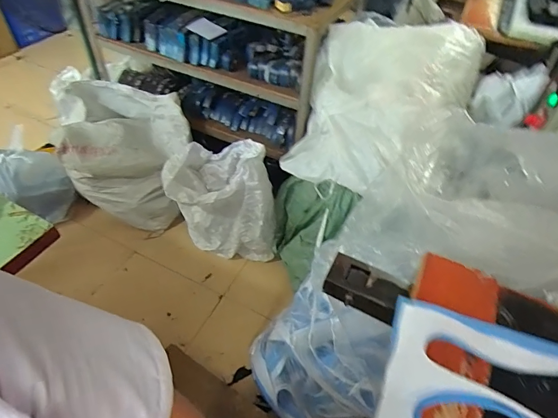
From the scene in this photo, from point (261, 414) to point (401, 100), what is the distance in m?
1.134

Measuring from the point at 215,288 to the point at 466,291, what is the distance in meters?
1.276

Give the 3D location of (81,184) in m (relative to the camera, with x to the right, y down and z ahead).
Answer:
(-0.883, -0.108, 1.702)

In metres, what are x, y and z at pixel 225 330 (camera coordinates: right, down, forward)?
(-0.228, 0.515, 1.610)

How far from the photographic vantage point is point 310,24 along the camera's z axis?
133.8cm

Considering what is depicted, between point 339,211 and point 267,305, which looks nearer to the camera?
point 339,211

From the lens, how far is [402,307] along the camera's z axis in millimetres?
538

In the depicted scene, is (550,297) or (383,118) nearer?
(550,297)

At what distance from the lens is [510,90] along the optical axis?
125.3cm

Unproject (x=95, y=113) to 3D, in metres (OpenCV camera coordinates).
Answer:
(-0.843, -0.438, 1.752)

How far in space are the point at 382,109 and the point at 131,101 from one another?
1.115 meters

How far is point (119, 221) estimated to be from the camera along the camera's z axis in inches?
72.35

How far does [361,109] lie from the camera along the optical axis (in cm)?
122.5

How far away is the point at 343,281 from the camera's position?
631 millimetres

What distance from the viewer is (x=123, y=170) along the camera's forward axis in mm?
1630

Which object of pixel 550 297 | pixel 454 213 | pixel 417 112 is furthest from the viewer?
pixel 417 112

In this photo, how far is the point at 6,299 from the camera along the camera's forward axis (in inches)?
7.80

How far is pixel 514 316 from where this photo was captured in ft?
1.930

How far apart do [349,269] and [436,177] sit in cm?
58.1

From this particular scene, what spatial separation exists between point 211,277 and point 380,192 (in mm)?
1042

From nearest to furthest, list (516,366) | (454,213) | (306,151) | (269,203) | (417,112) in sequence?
(516,366) < (454,213) < (417,112) < (306,151) < (269,203)

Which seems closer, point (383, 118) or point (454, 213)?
point (454, 213)

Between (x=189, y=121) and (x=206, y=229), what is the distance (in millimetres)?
523
